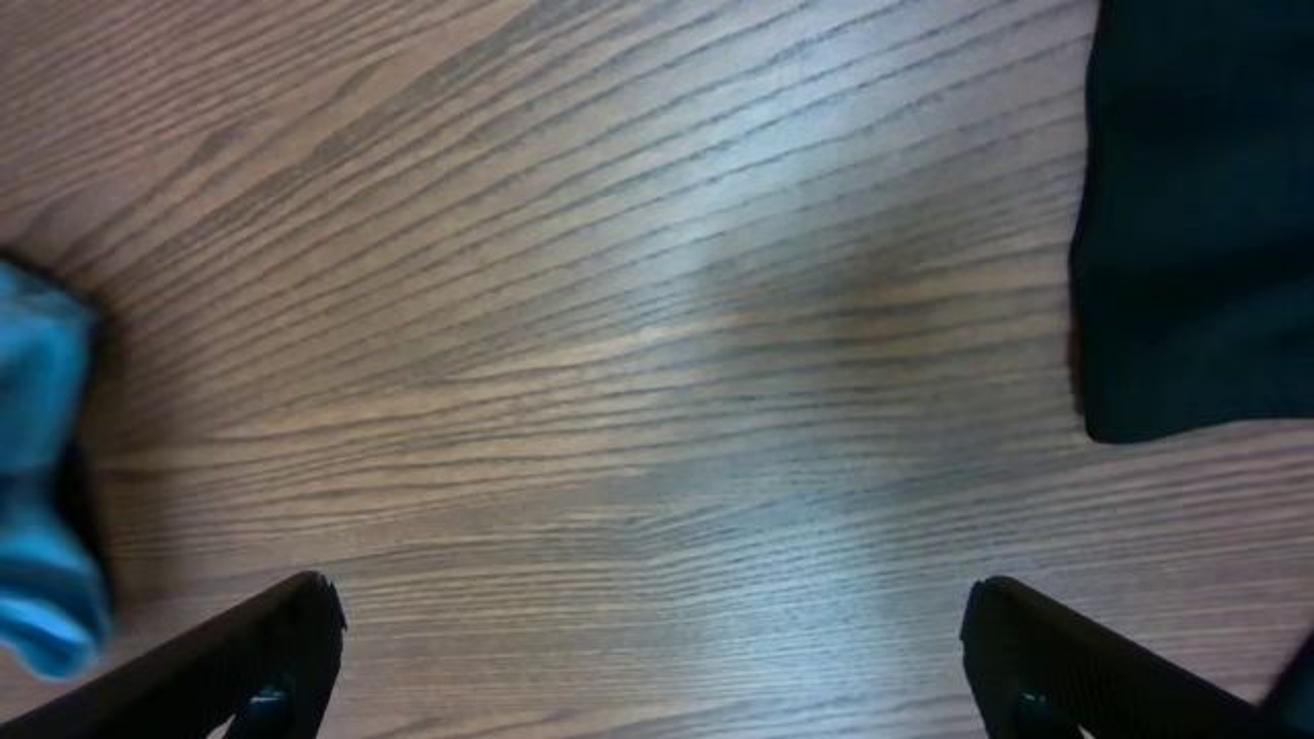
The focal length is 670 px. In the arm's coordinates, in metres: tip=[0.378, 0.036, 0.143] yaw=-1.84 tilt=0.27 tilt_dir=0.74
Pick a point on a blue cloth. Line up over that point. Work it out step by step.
Blue cloth: pixel (52, 577)
Spot straight below the gripper: (749, 347)
Offset right in the image ≈ -0.334 m
Offset up in the image ≈ -0.135 m
Image right, in the arm's axes = (cos(yaw), sin(yaw)) = (cos(-1.84), sin(-1.84)) = (-0.266, -0.964)
Image up, in the arm's axes = (-sin(yaw), cos(yaw)) = (0.964, -0.266)
Move = offset right × image right + offset up × image up = -0.334 × (-0.266, -0.964) + (-0.135) × (0.964, -0.266) = (-0.041, 0.358) m
Target = tip + move = (0.378, 0.036) + (-0.041, 0.358) = (0.337, 0.394) m
Length of the move = √((-0.041)² + 0.358²) = 0.360 m
Lined up before moving (within 0.02 m)? 0.360 ≥ 0.02, so no
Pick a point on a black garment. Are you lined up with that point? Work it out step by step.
Black garment: pixel (1193, 247)
Spot straight below the gripper: (749, 347)
Offset right in the image ≈ 0.128 m
Offset up in the image ≈ 0.040 m
Image right, in the arm's axes = (cos(yaw), sin(yaw)) = (cos(-1.84), sin(-1.84)) = (-0.266, -0.964)
Image up, in the arm's axes = (-sin(yaw), cos(yaw)) = (0.964, -0.266)
Move = offset right × image right + offset up × image up = 0.128 × (-0.266, -0.964) + 0.040 × (0.964, -0.266) = (0.005, -0.134) m
Target = tip + move = (0.378, 0.036) + (0.005, -0.134) = (0.383, -0.098) m
Length of the move = √(0.005² + (-0.134)²) = 0.134 m
Lined up (within 0.02 m)? 0.134 ≥ 0.02, so no
